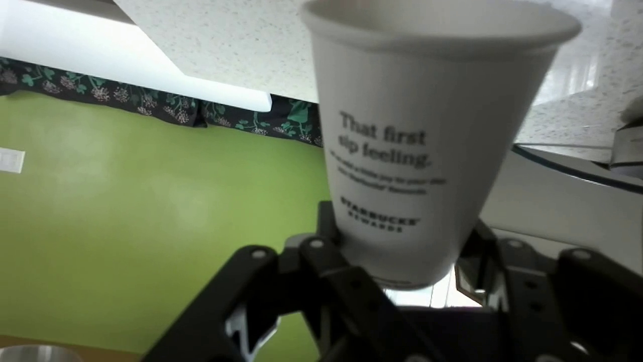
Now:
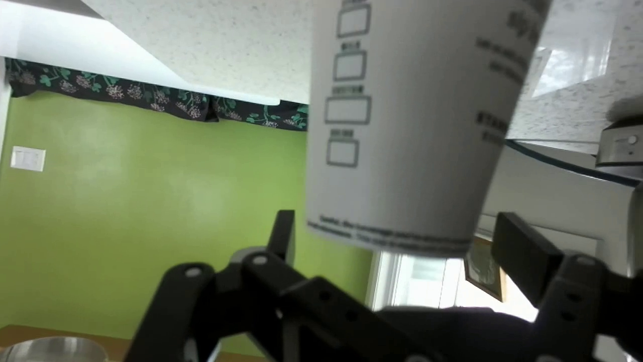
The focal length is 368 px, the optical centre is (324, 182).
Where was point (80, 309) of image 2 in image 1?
[55, 319]
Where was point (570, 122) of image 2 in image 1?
[581, 123]
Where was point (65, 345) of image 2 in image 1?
[39, 354]
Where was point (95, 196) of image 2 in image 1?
[75, 200]
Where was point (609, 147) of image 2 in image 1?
[623, 148]
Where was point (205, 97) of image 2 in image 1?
[194, 102]
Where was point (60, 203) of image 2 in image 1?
[38, 207]
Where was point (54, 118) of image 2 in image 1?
[36, 119]
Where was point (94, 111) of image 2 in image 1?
[78, 113]
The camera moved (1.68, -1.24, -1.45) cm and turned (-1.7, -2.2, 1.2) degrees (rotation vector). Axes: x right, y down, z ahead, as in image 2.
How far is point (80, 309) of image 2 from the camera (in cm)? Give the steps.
Match in image 1: (55, 319)
Lens distortion: small
With the camera's turn undone = (55, 319) rotated by (1.7, 2.2, -1.2) degrees = (81, 309)
Parallax in x = 81 - 80 = 1 px, too small to triangulate
Estimated depth ~ 220.6 cm
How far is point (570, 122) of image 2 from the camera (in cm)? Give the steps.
Match in image 1: (581, 123)
Lens distortion: small
With the camera's turn undone = (581, 123) rotated by (1.7, 2.2, -1.2) degrees = (603, 104)
Parallax in x = 603 - 570 = 33 px
Pixels from centre = 603 - 324 = 279 px
Depth = (focal length * move right - pixels from centre * move ahead) / parallax = (368 * 1.68 - 279 * (-1.45)) / 33 = (618.24 - (-404.55)) / 33 = 1022.79 / 33 = 31.0 cm
